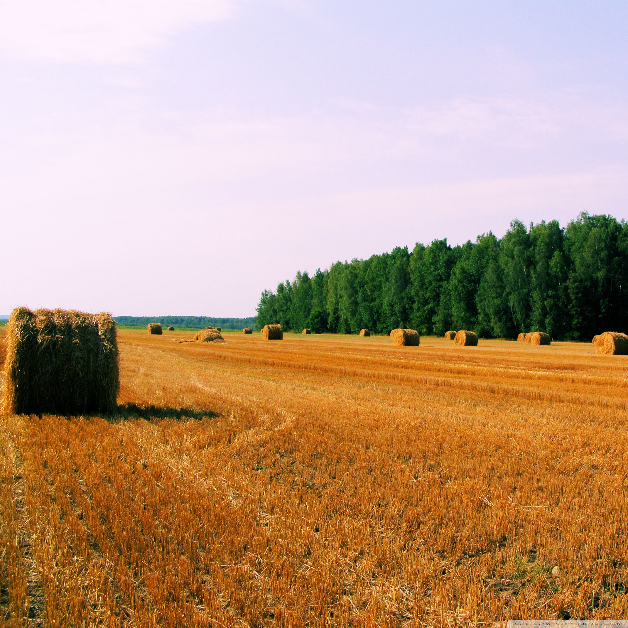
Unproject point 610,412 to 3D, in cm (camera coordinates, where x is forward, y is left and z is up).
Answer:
(1059, -623, -207)

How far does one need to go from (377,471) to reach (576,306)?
188 feet

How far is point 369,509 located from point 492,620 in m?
1.82

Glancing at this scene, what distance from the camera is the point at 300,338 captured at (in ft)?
197

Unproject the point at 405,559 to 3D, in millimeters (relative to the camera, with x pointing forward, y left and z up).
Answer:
(4117, -748, -2006)

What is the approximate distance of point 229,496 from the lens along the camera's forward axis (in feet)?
17.7

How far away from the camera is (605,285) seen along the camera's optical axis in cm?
5616

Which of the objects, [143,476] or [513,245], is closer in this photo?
[143,476]

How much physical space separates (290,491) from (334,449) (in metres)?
1.71

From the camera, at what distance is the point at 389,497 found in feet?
17.7

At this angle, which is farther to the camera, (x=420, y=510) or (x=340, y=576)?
(x=420, y=510)

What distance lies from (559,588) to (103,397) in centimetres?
896

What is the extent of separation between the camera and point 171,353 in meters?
27.5

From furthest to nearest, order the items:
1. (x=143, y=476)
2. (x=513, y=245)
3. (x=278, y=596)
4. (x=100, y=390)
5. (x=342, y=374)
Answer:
(x=513, y=245)
(x=342, y=374)
(x=100, y=390)
(x=143, y=476)
(x=278, y=596)

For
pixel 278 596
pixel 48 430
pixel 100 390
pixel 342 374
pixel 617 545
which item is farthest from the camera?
pixel 342 374

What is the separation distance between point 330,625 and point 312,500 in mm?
2002

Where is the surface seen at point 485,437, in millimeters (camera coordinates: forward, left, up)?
(7945, -2706, -1951)

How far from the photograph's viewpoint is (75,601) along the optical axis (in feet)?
11.3

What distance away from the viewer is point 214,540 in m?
4.39

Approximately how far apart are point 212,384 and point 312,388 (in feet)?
9.32

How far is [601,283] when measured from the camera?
56.0 metres

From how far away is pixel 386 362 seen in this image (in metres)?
22.6

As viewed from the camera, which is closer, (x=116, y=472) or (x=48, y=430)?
(x=116, y=472)
